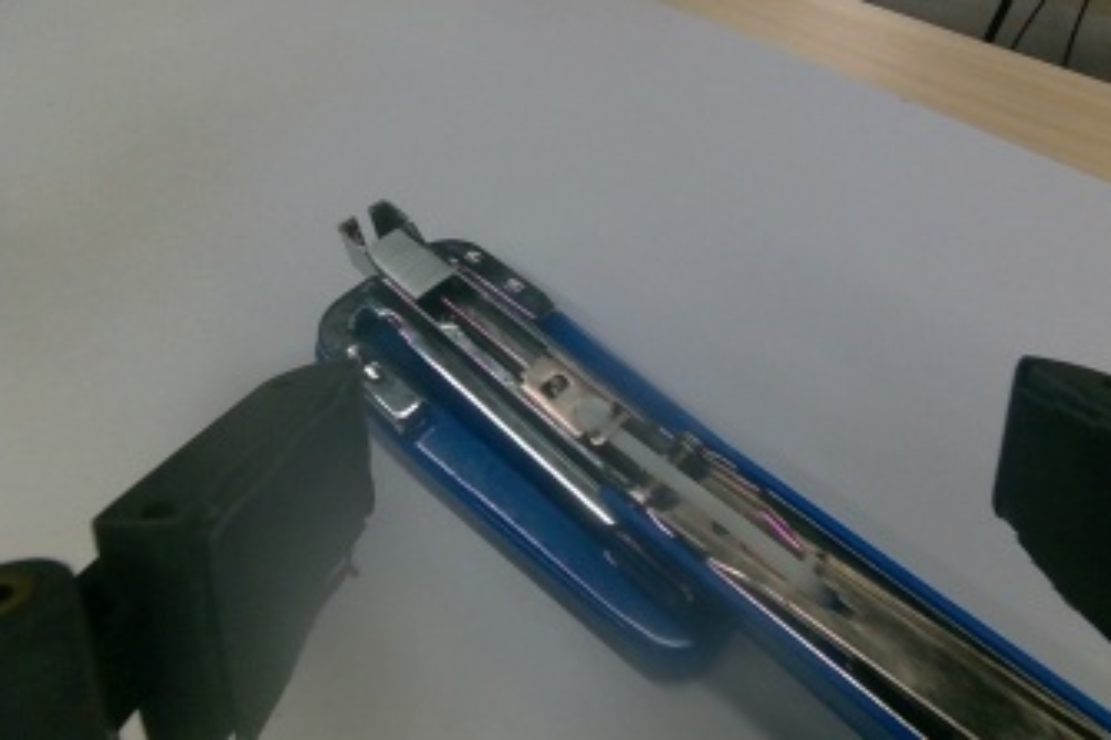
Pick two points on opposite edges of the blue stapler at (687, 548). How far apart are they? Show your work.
Physical span ≈ 4.9 cm
Edge pixels: (613, 648), (752, 462)
Span in pixels = √((752 - 613)² + (648 - 462)²) = 232 px
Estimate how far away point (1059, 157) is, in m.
0.28
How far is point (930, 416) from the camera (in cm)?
18.4
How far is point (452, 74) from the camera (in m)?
0.30
